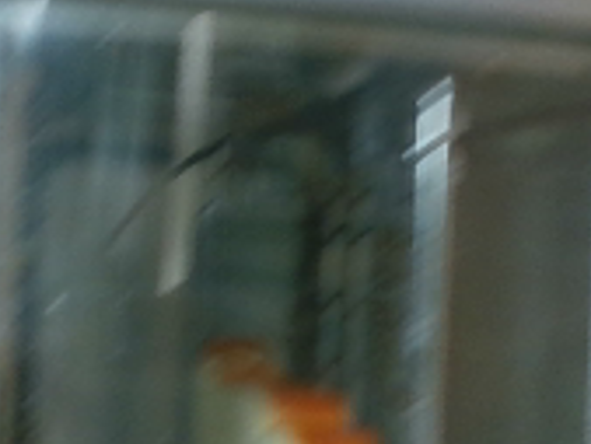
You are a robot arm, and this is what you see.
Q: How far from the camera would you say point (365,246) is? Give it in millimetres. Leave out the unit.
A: 241
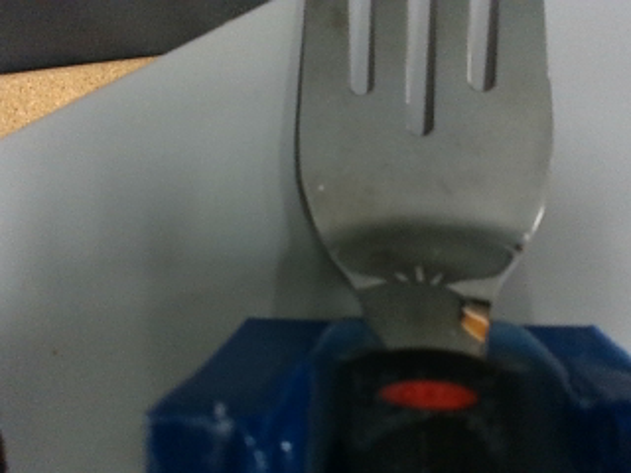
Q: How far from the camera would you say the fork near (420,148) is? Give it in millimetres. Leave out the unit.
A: 99
